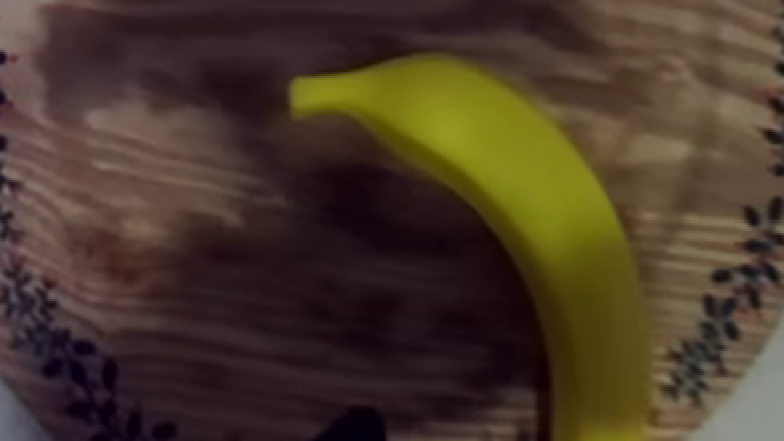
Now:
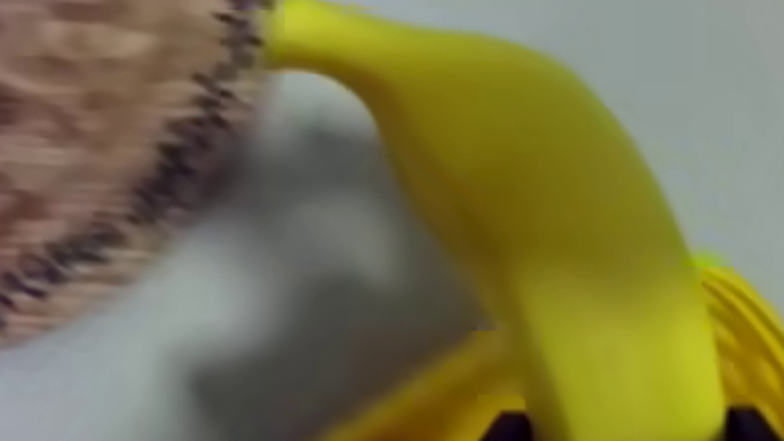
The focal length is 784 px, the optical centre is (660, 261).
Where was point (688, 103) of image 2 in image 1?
out of view
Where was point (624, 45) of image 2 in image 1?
out of view
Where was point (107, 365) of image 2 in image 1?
out of view
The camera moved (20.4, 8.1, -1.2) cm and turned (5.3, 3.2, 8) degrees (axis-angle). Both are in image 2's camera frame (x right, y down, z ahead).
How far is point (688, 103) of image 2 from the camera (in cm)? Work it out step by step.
In image 1: out of view, so can't triangulate
Depth ≈ 40.2 cm
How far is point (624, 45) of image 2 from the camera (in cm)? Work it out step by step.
In image 1: out of view, so can't triangulate
Depth ≈ 38.5 cm
